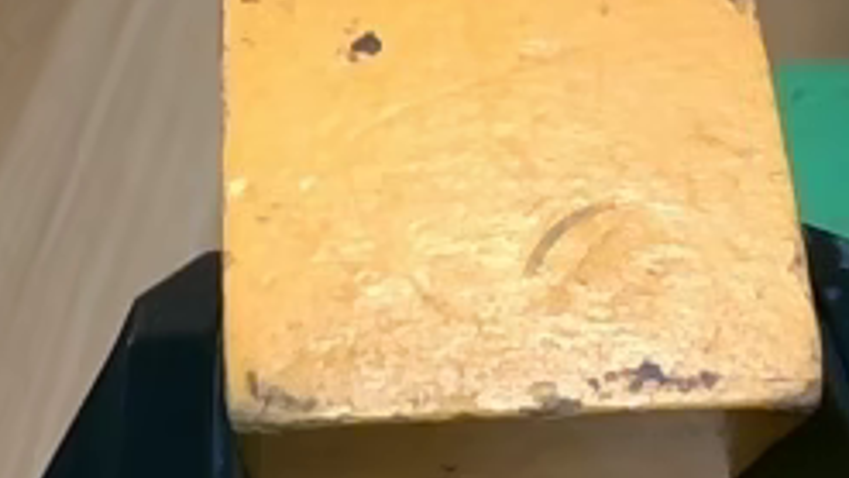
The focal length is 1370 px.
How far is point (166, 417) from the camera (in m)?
0.097
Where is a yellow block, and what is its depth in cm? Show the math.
Position in the image: (517, 287)
Opposite edges: (225, 237), (791, 206)
Size in the image = √((791 - 225)² + (237 - 206)²) = 567 px
True size ≈ 3.9 cm
Distance = focal length · true size / size in the image = 1370 · 3.9 / 567 = 9.4 cm
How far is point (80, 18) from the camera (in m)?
0.347
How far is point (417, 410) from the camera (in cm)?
9.1
